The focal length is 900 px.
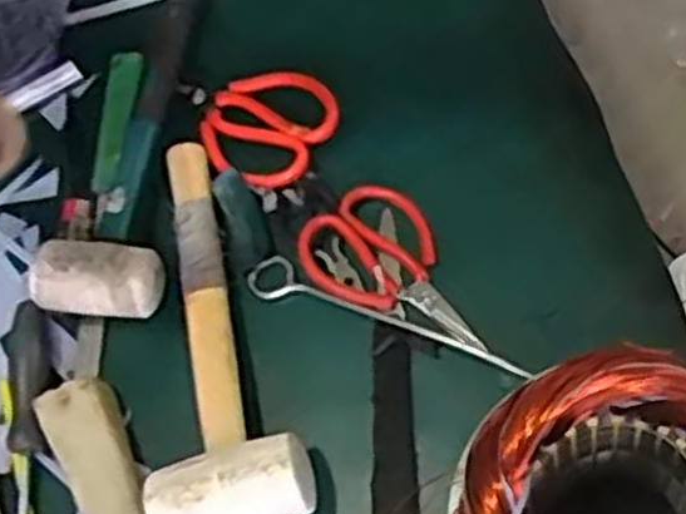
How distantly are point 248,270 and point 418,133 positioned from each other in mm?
157

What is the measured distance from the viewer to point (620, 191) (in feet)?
2.118

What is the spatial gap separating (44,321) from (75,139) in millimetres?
158

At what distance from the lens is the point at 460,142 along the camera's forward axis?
0.693m

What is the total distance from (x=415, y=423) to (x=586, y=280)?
153mm

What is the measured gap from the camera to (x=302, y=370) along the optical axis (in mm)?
634

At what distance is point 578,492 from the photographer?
51.9 cm

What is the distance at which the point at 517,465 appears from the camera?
39.7 cm

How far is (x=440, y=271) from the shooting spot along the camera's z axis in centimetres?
64.0

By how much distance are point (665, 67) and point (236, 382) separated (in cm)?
111.8

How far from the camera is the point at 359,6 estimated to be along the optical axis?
745mm

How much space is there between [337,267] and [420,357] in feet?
0.296

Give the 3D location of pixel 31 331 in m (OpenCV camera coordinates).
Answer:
(-0.189, 0.052, 0.682)

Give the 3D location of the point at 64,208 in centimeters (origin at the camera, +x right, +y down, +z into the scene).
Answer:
(-18.0, -3.1, 73.1)

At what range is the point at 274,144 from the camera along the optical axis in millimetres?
709

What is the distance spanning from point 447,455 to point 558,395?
0.670 feet

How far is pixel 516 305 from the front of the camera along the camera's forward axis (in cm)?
62.4

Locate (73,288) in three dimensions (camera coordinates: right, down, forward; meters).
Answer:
(-0.160, 0.023, 0.663)
